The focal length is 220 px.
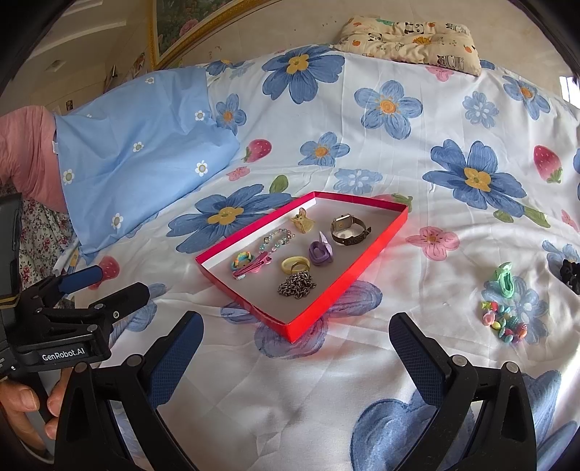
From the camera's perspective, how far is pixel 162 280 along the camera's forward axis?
31.1 cm

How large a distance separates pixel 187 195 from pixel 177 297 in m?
0.476

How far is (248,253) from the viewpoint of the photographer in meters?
0.341

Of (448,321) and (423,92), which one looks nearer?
(448,321)

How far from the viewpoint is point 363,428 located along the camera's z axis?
0.359 feet

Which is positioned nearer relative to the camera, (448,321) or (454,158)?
(448,321)

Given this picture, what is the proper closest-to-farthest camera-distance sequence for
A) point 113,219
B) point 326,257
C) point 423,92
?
point 326,257 → point 423,92 → point 113,219

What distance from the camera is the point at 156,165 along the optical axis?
0.567 m

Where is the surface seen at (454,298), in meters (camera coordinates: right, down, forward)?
(0.175, 0.056, 0.194)

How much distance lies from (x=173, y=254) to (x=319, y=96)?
555 mm

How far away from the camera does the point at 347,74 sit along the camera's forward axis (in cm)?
46.3

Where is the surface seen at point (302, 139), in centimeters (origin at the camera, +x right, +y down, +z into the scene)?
(2.3, -32.6, 61.8)

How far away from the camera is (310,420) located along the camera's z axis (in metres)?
0.120

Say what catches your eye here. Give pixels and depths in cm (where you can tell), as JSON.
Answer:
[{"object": "green clip", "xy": [504, 281]}, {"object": "floral sheet", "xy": [363, 380], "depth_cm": 14.4}, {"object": "bead bracelet", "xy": [503, 322]}, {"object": "watch", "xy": [350, 228], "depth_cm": 35.6}, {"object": "red tray", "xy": [366, 250], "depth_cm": 25.0}]

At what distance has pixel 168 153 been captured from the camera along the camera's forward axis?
612 mm

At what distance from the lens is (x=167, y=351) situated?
0.070 m

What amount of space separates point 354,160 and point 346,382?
53.0 centimetres

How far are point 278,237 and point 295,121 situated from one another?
0.431m
